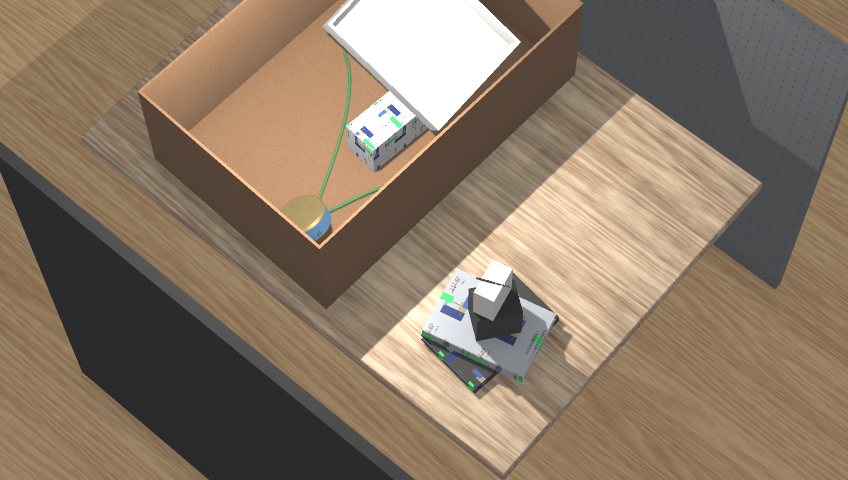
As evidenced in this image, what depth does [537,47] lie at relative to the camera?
3.176 metres

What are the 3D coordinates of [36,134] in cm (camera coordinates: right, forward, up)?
(-81.6, 423.0, 22.2)

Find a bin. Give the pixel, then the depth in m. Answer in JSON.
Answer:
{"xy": [424, 49], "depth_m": 3.281}

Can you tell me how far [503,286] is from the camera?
119.20 inches

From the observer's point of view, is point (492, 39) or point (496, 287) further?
point (492, 39)

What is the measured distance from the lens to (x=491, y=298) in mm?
3016

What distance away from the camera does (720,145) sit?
378.9cm

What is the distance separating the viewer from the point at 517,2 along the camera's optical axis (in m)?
3.365

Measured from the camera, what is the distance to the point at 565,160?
3332 mm

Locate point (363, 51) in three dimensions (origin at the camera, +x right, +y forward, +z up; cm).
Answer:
(-9.8, 326.4, 30.6)

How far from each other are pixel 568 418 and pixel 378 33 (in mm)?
1027

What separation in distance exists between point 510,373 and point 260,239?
0.455 m

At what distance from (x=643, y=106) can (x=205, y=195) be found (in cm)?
74.8

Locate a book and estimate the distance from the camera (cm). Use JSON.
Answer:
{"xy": [492, 351], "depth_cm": 313.7}

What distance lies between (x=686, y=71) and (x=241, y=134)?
85.9 centimetres

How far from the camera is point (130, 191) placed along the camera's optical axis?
13.677 feet

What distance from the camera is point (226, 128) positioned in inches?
132.20

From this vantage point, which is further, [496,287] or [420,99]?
[420,99]
